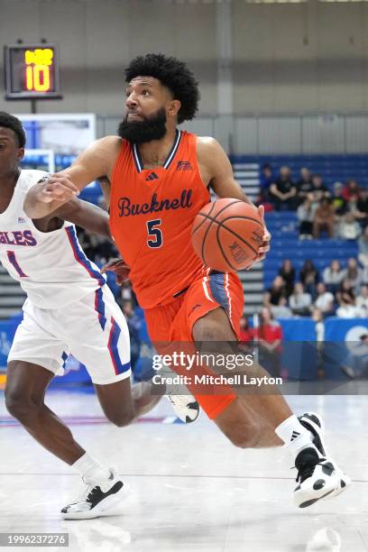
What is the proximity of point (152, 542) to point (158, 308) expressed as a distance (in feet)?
4.12

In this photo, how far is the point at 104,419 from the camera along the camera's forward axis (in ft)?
30.1

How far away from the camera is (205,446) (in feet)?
24.2

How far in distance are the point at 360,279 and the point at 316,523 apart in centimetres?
1107

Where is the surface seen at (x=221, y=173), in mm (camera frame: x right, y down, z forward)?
(205, -562, 4723)

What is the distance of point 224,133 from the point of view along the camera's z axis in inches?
883

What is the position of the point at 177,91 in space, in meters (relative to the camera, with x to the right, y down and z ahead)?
(-0.04, -1.05, 4.91)

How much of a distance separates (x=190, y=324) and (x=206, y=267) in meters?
0.37

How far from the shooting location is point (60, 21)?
74.0 ft

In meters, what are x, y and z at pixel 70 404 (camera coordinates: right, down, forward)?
(-1.38, 1.56, 10.47)

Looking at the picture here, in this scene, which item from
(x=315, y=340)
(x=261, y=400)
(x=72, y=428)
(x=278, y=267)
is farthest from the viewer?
(x=278, y=267)

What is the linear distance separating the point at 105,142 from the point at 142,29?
61.3ft

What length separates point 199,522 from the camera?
470 cm

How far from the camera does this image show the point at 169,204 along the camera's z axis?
4.62m

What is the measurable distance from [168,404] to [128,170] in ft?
20.6

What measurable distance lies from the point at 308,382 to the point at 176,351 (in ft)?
23.4

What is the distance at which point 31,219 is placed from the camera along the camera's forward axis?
4859 millimetres

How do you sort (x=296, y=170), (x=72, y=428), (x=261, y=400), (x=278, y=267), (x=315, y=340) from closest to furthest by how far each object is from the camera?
1. (x=261, y=400)
2. (x=72, y=428)
3. (x=315, y=340)
4. (x=278, y=267)
5. (x=296, y=170)

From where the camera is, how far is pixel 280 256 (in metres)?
17.9

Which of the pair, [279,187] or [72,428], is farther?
[279,187]

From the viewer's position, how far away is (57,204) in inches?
173

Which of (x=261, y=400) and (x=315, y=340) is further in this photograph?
(x=315, y=340)

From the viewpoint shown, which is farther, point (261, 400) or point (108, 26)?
point (108, 26)
